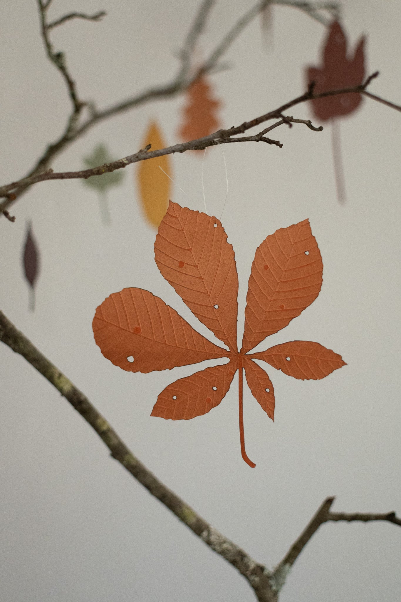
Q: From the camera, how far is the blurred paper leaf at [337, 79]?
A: Around 0.305 metres.
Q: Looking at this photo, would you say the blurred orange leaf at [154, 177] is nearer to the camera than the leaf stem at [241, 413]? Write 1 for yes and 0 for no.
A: 0
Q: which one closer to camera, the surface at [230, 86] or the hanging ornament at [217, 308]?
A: The hanging ornament at [217, 308] is closest.
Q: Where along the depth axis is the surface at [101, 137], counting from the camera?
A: It's roughly 0.344 metres from the lens.
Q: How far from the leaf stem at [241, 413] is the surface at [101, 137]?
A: Somewhere around 0.212 metres.
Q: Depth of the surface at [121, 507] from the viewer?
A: It's about 0.358 metres away.
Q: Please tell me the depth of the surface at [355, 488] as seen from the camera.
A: The camera is 0.345 metres from the surface at [355, 488].
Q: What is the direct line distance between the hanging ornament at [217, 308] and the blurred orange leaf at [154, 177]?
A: They're about 0.159 metres apart.
